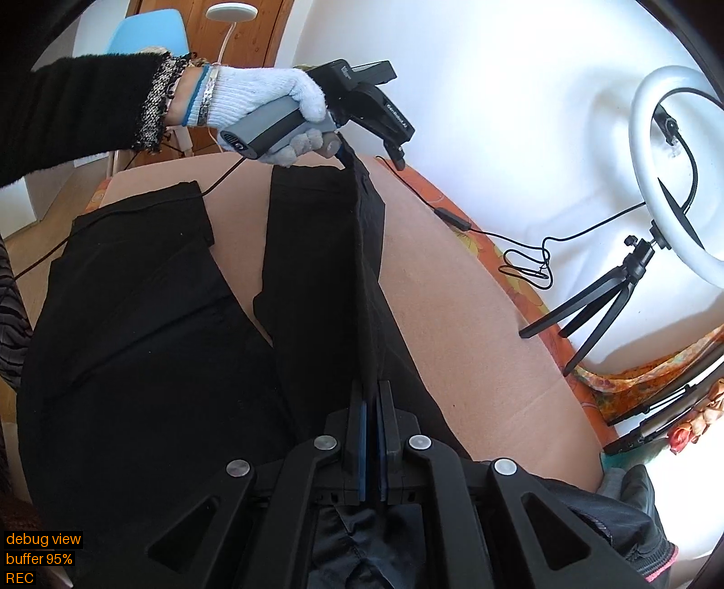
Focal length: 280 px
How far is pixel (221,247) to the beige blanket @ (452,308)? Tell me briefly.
It comes to 249 millimetres.
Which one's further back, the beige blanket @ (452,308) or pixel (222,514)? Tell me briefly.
The beige blanket @ (452,308), it's more distant.
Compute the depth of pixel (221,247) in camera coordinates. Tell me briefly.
Close to 244 millimetres.
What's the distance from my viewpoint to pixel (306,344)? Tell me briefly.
194 millimetres or so.
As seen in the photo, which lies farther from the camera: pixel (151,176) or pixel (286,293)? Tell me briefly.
Probably pixel (151,176).
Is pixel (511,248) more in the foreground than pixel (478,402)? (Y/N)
N
